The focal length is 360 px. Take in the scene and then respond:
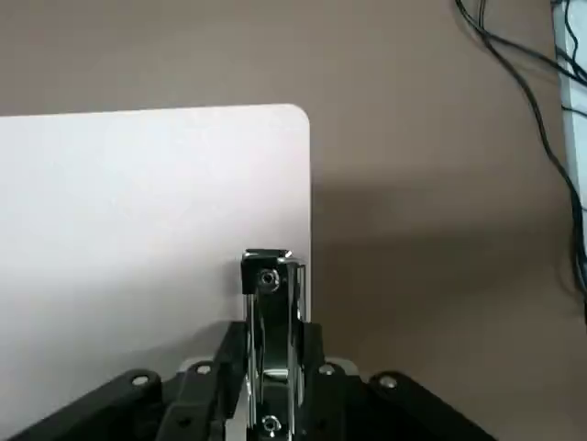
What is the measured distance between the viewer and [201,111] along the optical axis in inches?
5.65

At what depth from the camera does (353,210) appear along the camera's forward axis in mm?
462

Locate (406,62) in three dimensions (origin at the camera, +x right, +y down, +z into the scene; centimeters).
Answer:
(13.6, -19.7, 42.9)

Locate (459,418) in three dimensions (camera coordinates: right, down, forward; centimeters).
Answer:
(4.0, 4.7, 8.6)

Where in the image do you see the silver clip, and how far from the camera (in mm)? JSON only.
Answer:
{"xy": [274, 354], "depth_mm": 143}

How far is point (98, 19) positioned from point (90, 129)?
402 millimetres

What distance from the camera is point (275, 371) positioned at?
0.144 meters

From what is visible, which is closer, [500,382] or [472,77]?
[472,77]

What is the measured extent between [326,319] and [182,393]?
40.7 centimetres

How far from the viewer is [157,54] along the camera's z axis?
0.444 meters

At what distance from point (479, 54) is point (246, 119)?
0.403 m

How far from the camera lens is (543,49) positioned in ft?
1.375

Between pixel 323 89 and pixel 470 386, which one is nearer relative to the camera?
pixel 323 89

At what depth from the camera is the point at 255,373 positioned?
14.3cm

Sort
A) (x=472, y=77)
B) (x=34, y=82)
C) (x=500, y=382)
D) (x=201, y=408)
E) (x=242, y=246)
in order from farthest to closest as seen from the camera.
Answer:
1. (x=500, y=382)
2. (x=34, y=82)
3. (x=472, y=77)
4. (x=242, y=246)
5. (x=201, y=408)

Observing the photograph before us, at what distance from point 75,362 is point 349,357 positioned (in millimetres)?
398

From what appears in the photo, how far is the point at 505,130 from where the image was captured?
435 mm

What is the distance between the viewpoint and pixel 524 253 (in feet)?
1.502
